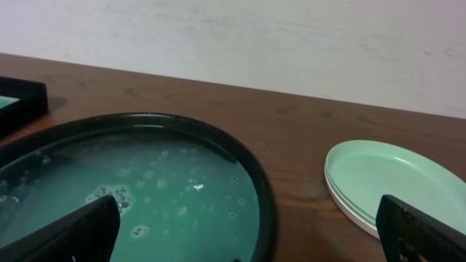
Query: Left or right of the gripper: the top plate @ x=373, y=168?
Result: The answer is right.
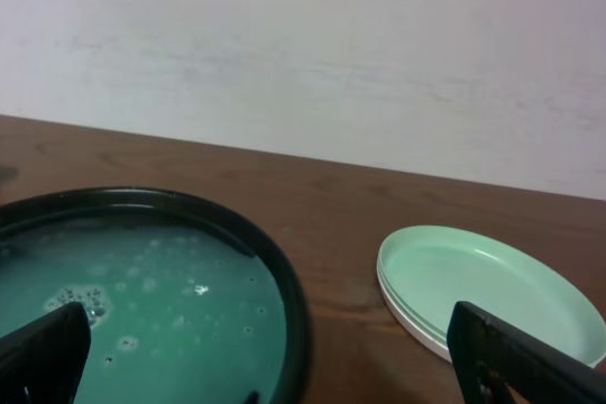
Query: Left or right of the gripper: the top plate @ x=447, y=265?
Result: The answer is right.
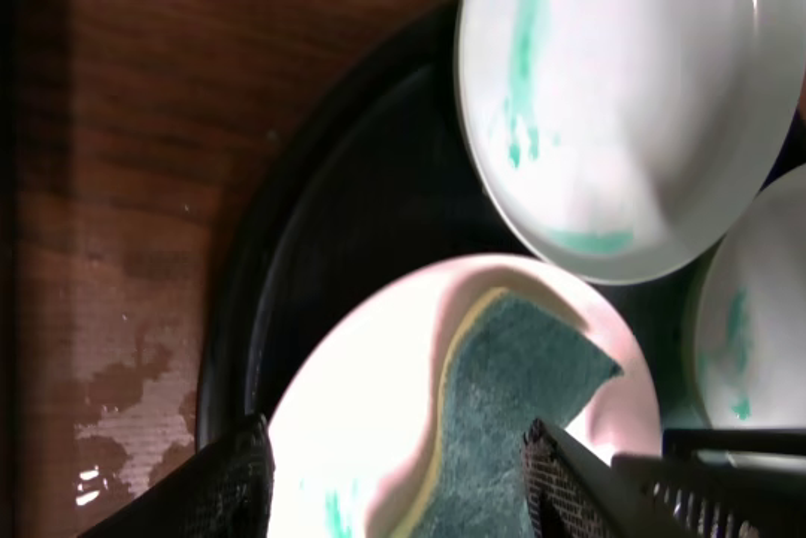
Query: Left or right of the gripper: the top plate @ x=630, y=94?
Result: The answer is right.
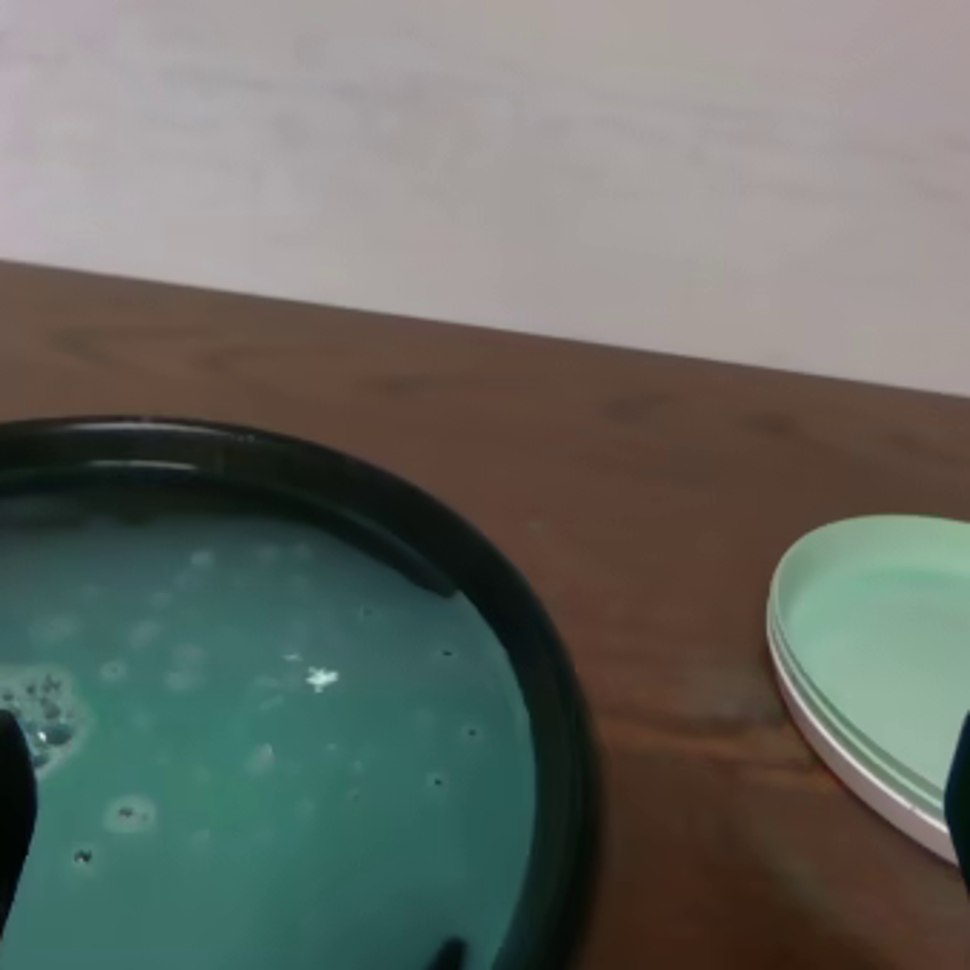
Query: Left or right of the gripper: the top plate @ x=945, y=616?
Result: The answer is right.
